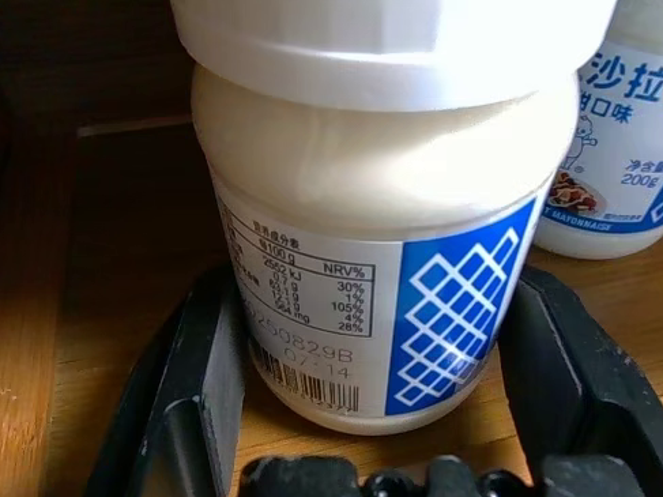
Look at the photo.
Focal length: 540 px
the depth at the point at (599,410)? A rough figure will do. 71 millimeters
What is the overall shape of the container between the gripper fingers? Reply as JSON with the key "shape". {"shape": "cylindrical"}
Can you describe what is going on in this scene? A jar of creamy, off-white contents with a white lid stands on a wooden surface between the black fingers of a gripper. Its label has a nutrition table, a barcode and a blue panel with a white lattice pattern. Another jar with a blue and white label is partly visible on the right.
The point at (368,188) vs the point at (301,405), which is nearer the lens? the point at (368,188)
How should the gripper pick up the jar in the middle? Grip its sides firmly and keep it upright.
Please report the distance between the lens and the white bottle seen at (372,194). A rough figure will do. 63 millimeters
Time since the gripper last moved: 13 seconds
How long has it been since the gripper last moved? It has been 13 seconds since the gripper last moved.
